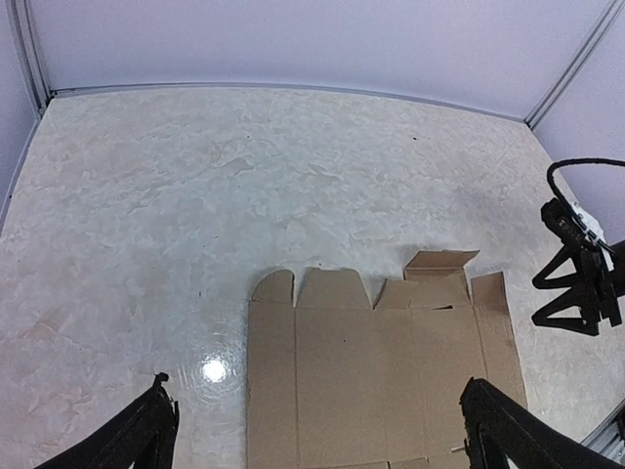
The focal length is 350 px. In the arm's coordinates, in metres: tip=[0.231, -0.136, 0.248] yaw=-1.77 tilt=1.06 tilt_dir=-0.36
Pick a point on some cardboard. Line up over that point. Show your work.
Cardboard: at (356, 383)
Going straight down, the gripper lands at: (250, 427)
Gap right in the picture ≈ 0.109 m
Gap up in the picture ≈ 0.047 m
Picture right, in the arm's axes = (cos(yaw), sin(yaw)) = (cos(-1.77), sin(-1.77)) = (-0.198, -0.980)
Picture up, in the arm's axes = (-sin(yaw), cos(yaw)) = (0.980, -0.198)
Move = gap right × picture right + gap up × picture up = 0.109 × (-0.198, -0.980) + 0.047 × (0.980, -0.198) = (0.024, -0.116) m
New position = tip + move = (0.231, -0.136) + (0.024, -0.116) = (0.255, -0.252) m
Length of the move = √(0.024² + (-0.116)²) = 0.118 m
Lined up already (within 0.02 m)? 0.118 ≥ 0.02, so no
